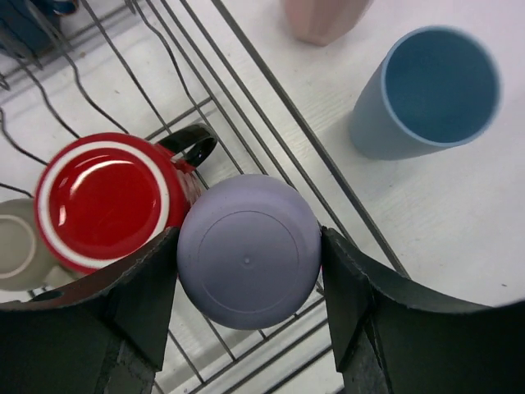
Prompt: Would the red mug mostly fit inside a crop of the image's right half?
Response: no

Prompt: To swap the places of the lavender tumbler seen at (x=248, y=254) and the red mug, which way in the image must the red mug move, left or right?
Response: right

Prompt: To make the light blue cup's bounding box enclose the lavender tumbler as well, do you extend it on the right or left side?
Response: left

Prompt: Would turning the camera left reduce the error in centring the light blue cup?
Response: no

Prompt: If you crop this photo a little at a time from the bottom edge, which of the red mug or the lavender tumbler gets cut off first?
Response: the lavender tumbler

